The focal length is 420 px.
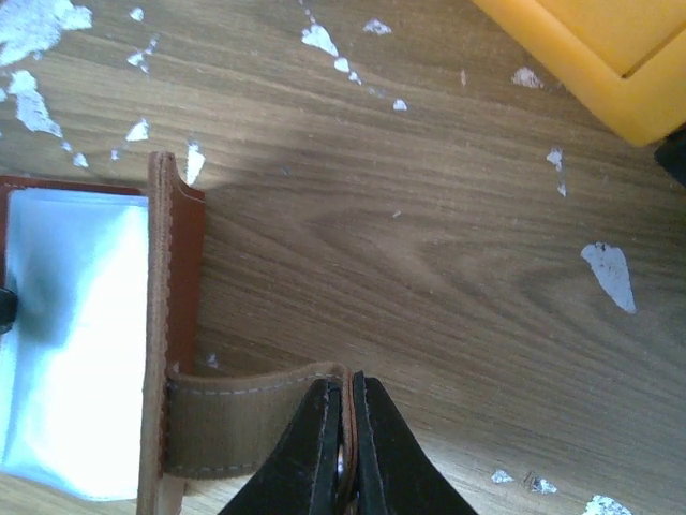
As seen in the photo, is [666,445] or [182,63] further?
[182,63]

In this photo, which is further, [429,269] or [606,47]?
[429,269]

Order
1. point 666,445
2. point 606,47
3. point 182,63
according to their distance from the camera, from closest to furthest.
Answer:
point 606,47 → point 666,445 → point 182,63

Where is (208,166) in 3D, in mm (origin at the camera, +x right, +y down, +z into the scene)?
(-46, -31, 142)

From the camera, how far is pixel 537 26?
0.10 meters

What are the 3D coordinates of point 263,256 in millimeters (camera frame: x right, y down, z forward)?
(-27, -1, 138)

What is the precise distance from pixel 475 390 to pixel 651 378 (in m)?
0.05

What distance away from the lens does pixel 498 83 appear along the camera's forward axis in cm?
12.7

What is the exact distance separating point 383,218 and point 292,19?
0.240ft

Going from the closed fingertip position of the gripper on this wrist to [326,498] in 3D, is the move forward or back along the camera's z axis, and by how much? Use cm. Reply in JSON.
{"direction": "back", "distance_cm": 4.1}

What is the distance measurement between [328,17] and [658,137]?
101mm

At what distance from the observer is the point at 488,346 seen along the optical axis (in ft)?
0.41

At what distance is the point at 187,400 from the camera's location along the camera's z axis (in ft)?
0.38

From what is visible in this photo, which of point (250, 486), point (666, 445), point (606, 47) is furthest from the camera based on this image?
point (666, 445)

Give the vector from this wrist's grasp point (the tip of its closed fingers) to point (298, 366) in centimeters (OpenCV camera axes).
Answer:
(-1.5, 0.2, 4.0)

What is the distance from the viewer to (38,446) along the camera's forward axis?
0.13m

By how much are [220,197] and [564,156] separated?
0.11 metres

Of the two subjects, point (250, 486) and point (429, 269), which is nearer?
point (250, 486)

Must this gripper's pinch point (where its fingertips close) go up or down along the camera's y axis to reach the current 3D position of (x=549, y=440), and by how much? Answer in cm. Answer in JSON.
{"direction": "down", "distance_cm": 2.1}

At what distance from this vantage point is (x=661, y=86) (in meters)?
0.09

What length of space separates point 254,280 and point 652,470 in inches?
5.14

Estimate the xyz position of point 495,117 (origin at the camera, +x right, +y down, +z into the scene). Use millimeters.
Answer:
(46, -43, 127)

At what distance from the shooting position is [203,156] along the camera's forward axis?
0.14 meters

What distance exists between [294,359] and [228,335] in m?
0.02

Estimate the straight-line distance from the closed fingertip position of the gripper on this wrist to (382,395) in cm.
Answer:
1.6

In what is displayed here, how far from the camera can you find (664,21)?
0.274 ft

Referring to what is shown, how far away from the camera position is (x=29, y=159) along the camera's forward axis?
0.15 meters
